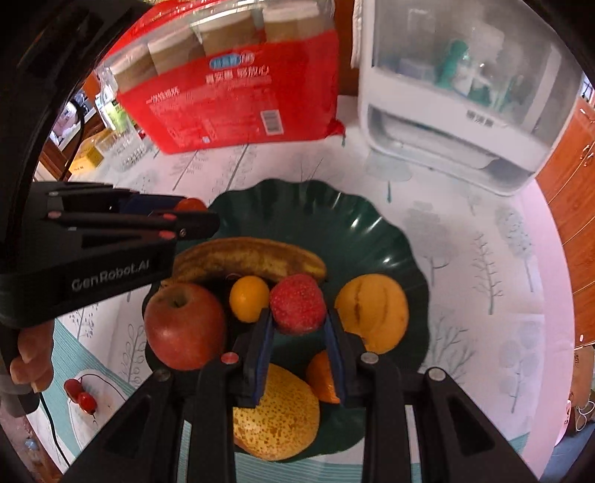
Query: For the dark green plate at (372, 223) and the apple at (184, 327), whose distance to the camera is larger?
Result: the dark green plate
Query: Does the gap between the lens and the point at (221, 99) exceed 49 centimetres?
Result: no
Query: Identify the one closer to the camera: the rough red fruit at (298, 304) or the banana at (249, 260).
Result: the rough red fruit
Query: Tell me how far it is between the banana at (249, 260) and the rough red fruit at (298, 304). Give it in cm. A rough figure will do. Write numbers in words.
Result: seven centimetres
